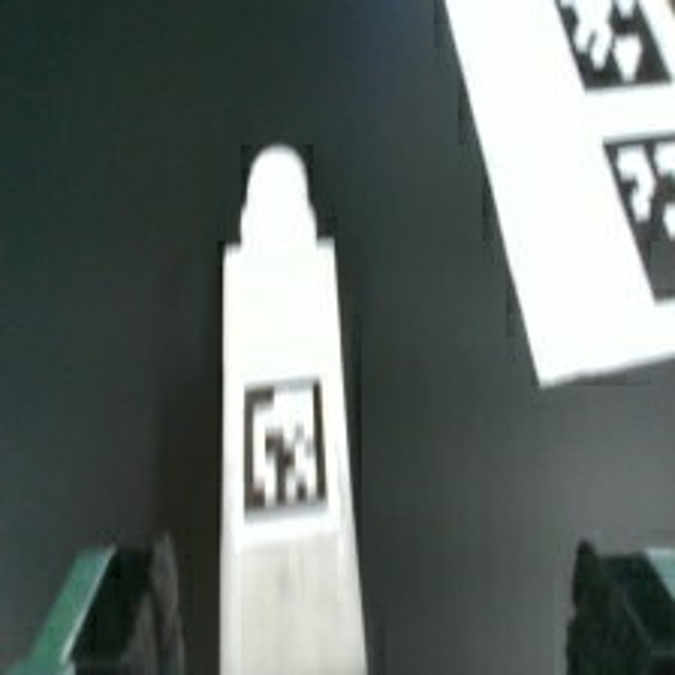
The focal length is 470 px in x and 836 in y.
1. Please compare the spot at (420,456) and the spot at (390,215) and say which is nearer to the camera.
the spot at (420,456)
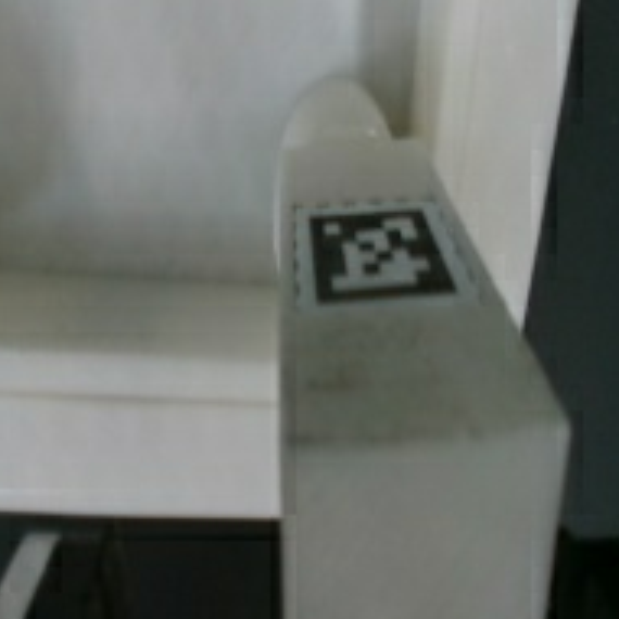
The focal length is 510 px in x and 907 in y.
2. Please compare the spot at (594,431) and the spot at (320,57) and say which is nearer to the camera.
the spot at (320,57)
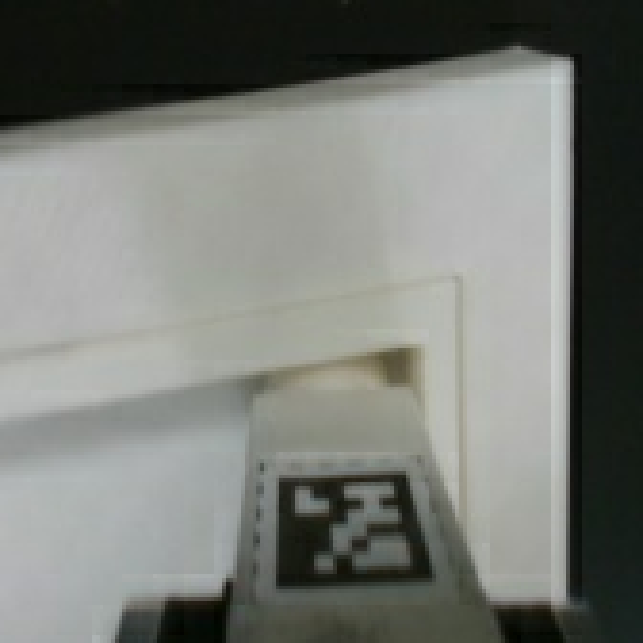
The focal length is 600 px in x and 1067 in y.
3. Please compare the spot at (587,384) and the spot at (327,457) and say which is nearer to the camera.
the spot at (327,457)
